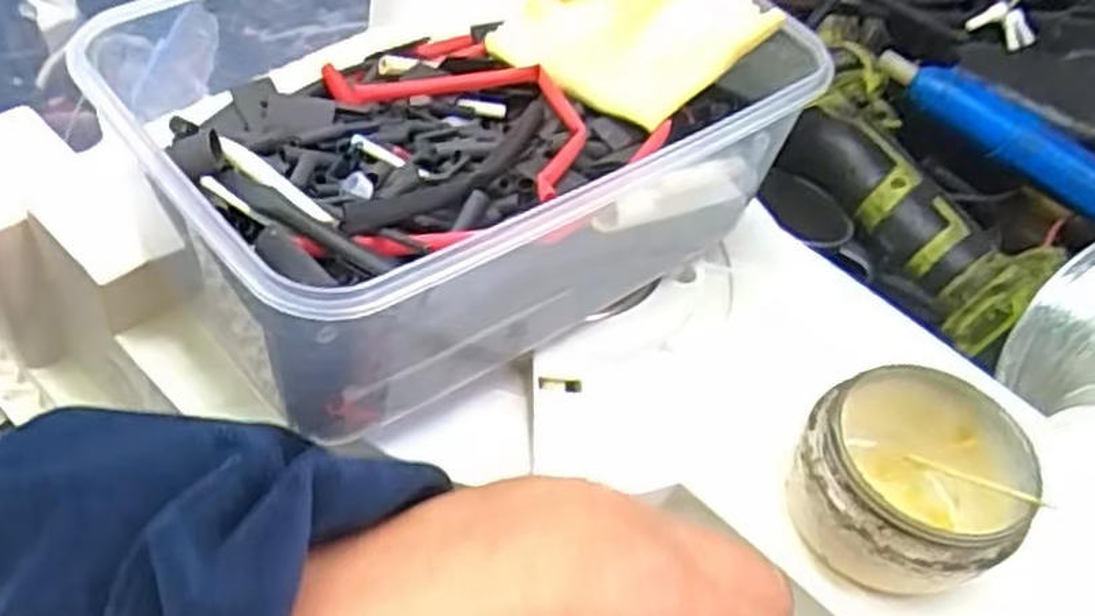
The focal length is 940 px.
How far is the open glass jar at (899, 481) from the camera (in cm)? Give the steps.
Endpoints: (785, 484), (1044, 484)
Real span ~ 7.4 cm
Apparent span = 1044 - 785 = 259 px
Depth = focal length * real span / apparent span = 940 * 7.4 / 259 = 26.9 cm
